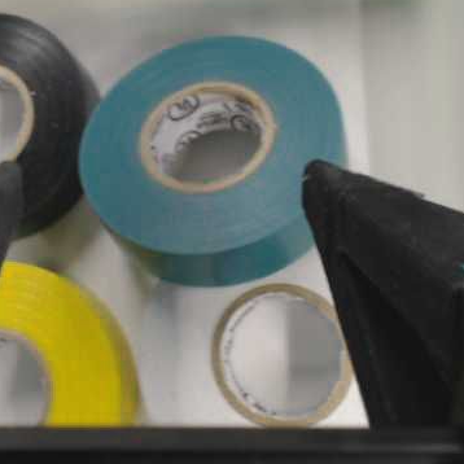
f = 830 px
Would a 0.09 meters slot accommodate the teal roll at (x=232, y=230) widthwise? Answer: yes
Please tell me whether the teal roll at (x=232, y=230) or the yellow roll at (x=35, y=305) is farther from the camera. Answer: yellow roll
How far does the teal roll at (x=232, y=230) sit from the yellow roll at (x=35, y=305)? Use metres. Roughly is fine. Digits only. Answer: 0.07
